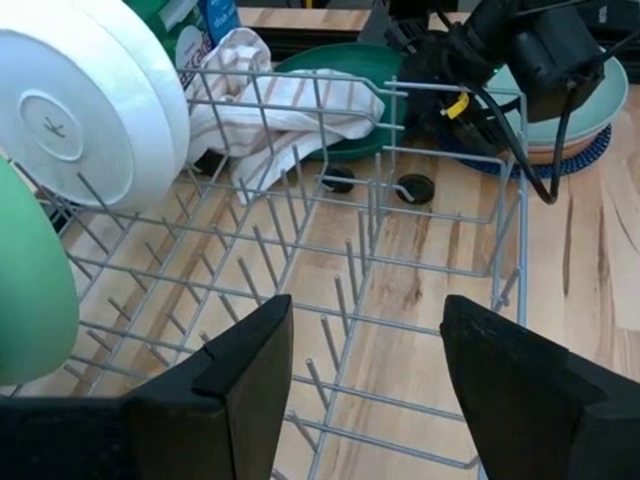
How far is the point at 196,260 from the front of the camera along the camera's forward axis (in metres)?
0.488

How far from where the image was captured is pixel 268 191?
509 millimetres

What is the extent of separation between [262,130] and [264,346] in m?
0.458

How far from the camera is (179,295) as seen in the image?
1.520 feet

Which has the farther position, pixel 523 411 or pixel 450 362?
pixel 450 362

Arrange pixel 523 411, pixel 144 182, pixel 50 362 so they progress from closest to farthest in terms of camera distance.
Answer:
1. pixel 523 411
2. pixel 50 362
3. pixel 144 182

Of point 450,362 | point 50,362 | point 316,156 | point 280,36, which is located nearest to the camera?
point 450,362

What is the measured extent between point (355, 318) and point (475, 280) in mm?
132

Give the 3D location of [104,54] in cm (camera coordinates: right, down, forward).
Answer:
(-15.5, -13.4, 30.8)

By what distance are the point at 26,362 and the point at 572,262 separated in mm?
476

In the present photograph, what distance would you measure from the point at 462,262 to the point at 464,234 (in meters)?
0.037

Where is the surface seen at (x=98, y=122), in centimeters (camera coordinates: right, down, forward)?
(-17.0, -9.0, 32.8)

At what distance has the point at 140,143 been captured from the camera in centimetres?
34.0

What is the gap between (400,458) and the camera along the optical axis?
34.6cm

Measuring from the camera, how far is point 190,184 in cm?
56.1

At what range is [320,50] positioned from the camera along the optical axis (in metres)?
0.659

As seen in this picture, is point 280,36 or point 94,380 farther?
point 280,36

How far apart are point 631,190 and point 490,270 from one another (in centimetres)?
20.2

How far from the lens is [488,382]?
8.0 centimetres

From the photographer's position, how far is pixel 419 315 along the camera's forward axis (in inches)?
16.56

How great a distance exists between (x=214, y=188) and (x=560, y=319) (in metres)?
0.416

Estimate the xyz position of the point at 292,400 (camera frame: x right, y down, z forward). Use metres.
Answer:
(-0.025, 0.144, 0.385)

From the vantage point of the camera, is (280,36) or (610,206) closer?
(610,206)
